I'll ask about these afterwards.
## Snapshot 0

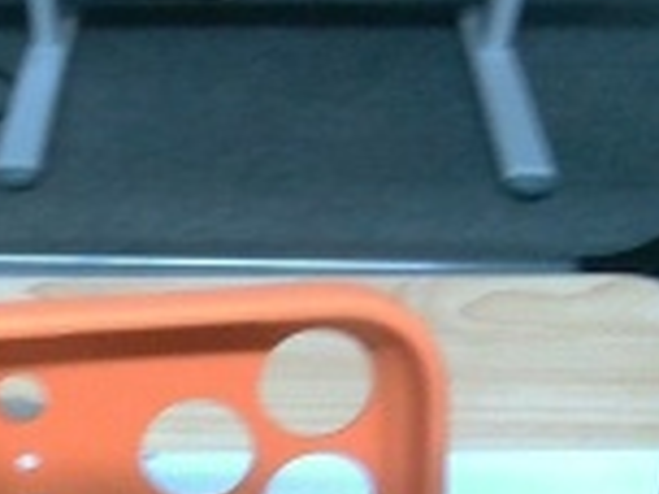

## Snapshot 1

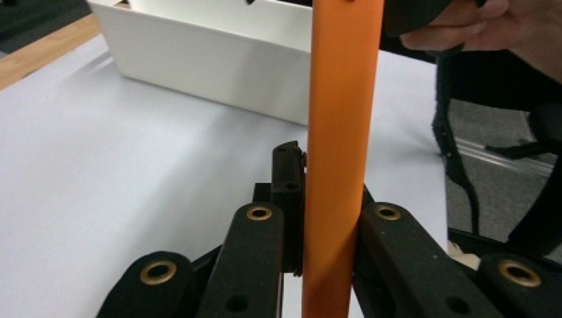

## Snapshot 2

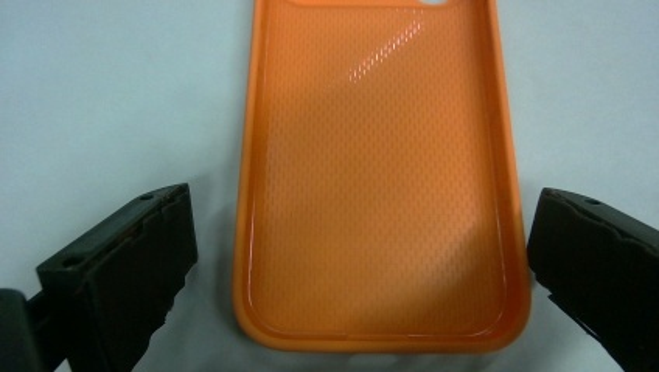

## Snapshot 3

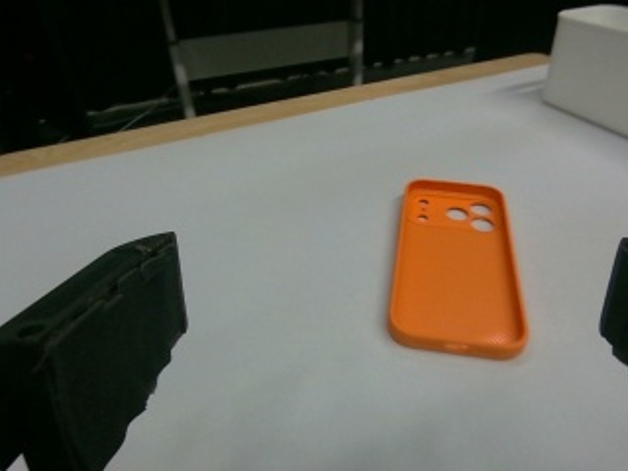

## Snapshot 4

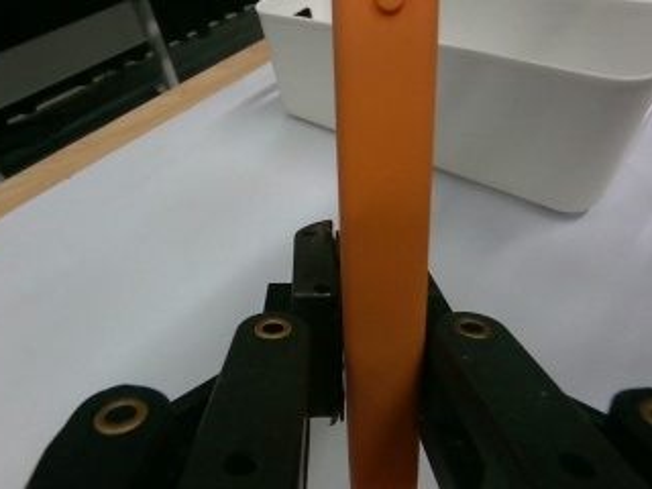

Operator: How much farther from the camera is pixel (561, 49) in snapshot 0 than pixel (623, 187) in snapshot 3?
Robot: 1.41 metres
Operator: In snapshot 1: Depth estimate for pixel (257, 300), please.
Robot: 0.05 metres
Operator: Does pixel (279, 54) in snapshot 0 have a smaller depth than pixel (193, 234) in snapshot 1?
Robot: no
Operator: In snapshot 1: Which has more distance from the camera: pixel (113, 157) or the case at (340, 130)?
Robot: pixel (113, 157)
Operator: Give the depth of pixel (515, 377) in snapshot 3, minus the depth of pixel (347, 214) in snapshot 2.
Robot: 0.11 metres
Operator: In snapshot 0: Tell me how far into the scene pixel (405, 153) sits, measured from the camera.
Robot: 1.48 metres
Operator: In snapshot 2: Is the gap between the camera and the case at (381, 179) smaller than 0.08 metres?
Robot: no
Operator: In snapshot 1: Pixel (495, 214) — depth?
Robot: 1.15 metres
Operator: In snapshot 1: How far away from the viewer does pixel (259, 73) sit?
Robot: 0.30 metres
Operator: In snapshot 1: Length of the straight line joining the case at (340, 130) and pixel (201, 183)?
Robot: 0.23 metres
